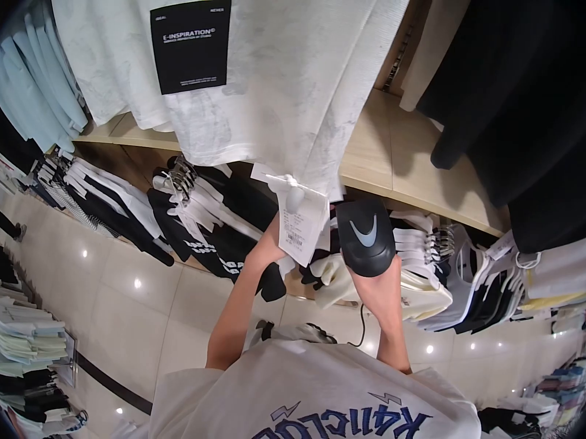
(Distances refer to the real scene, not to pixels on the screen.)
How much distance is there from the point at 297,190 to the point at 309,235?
0.10 meters

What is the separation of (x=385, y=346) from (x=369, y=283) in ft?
0.48

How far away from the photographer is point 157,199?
0.62 metres

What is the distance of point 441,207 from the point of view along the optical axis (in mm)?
341

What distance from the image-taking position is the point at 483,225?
1.122 ft

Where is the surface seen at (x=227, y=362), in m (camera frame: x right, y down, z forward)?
(-0.120, 0.259, 0.336)

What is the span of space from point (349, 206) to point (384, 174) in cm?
11.4

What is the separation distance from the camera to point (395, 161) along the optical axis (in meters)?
0.36

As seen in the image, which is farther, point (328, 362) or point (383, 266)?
point (328, 362)

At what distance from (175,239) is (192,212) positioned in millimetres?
333

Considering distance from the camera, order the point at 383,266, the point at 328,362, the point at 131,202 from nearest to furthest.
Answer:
1. the point at 383,266
2. the point at 328,362
3. the point at 131,202

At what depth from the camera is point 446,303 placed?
58.3cm

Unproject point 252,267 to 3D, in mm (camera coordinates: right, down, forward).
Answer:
(-67, 80, 362)

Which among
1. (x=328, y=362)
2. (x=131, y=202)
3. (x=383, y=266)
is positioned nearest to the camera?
(x=383, y=266)

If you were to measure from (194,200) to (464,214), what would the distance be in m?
0.59

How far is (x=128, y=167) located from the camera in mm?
973

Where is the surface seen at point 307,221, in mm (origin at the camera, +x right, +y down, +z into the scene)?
(15, 3, 248)

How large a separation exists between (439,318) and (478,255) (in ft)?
1.05

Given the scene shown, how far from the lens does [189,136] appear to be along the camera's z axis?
169mm

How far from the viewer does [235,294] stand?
36.5 centimetres

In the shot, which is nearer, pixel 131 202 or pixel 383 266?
pixel 383 266

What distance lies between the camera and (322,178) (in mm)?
168
